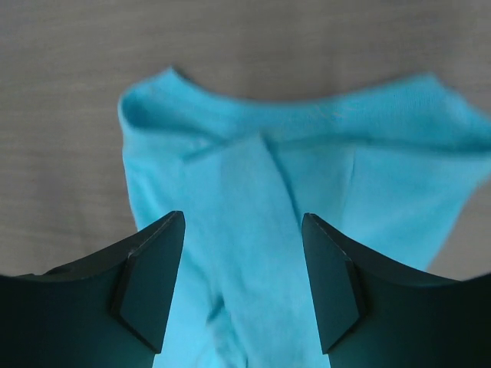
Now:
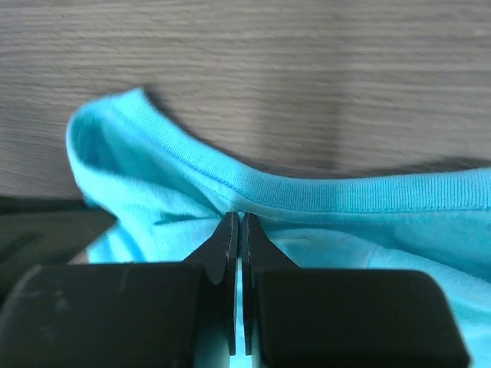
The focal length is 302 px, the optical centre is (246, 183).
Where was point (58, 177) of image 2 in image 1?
[109, 148]
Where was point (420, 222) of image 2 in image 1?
[389, 130]
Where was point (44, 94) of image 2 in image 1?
[100, 82]
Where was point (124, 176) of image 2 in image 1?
[167, 133]
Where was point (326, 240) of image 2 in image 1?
[324, 155]
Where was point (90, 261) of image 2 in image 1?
[136, 214]
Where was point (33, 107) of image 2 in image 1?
[91, 93]
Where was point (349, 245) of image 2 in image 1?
[341, 156]
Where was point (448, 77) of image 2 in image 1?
[391, 25]
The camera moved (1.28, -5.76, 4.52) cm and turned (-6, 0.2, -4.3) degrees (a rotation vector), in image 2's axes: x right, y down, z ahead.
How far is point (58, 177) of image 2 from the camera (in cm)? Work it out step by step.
Match in image 1: (109, 148)
Lens distortion: small
Corrected for the turn = (109, 148) rotated by (6, -0.2, 4.3) degrees = (109, 105)
Shift in y = 105 − 177 = -72 px
Pixels from centre = 105 − 183 = -78 px
Depth = (focal length × move down − pixels from centre × move ahead) ÷ shift = (302 × (-5.76) − (-78) × 4.52) ÷ (-72) = (-1739.52 − (-352.56)) ÷ (-72) = -1386.96 ÷ (-72) = 19.3 cm
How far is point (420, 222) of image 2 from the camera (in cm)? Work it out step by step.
Match in image 1: (389, 130)
Lens distortion: small
Corrected for the turn = (389, 130) rotated by (6, -0.2, 4.3) degrees = (396, 108)
Shift in y = 108 − 222 = -114 px
Pixels from centre = 108 − 183 = -75 px
Depth = (focal length × move down − pixels from centre × move ahead) ÷ shift = (302 × (-5.76) − (-75) × 4.52) ÷ (-114) = (-1739.52 − (-339)) ÷ (-114) = -1400.52 ÷ (-114) = 12.3 cm
